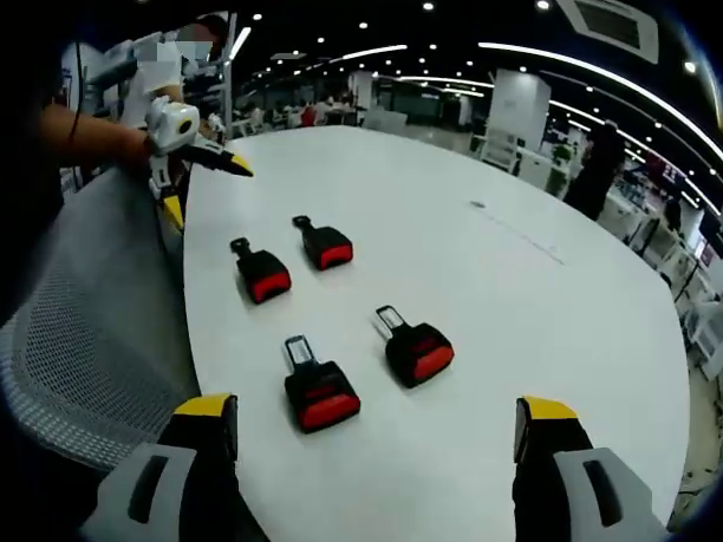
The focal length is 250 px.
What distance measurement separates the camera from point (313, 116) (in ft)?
14.602

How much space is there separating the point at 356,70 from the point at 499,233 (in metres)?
6.763

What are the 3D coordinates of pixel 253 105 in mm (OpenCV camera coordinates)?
(-2585, -3950, 4608)

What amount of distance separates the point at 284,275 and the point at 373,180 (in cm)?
45.9

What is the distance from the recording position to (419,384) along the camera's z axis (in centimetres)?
21.3

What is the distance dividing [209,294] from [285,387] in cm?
17.8

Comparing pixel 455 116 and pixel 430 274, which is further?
pixel 455 116

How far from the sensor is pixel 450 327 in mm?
269

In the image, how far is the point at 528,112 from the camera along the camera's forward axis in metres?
3.414

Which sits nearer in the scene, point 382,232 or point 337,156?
point 382,232

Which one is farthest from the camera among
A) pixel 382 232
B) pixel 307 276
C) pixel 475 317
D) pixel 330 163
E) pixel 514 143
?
pixel 514 143

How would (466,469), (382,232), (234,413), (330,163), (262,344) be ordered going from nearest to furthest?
(234,413) → (466,469) → (262,344) → (382,232) → (330,163)

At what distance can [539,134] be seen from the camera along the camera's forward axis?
3.475 metres

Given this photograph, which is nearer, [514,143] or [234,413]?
[234,413]

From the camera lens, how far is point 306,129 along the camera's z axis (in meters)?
1.534

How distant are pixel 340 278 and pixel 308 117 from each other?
5332 millimetres

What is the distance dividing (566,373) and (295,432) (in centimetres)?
30.9

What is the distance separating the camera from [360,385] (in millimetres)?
211

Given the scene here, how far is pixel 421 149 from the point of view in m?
1.115

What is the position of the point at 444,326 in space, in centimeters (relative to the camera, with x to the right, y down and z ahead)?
(9.5, 6.3, 27.1)

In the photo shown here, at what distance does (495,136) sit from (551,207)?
2.579 m

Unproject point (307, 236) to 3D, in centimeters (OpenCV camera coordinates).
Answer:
(-7.6, -4.9, 34.8)

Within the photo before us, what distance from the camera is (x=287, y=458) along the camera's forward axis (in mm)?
151
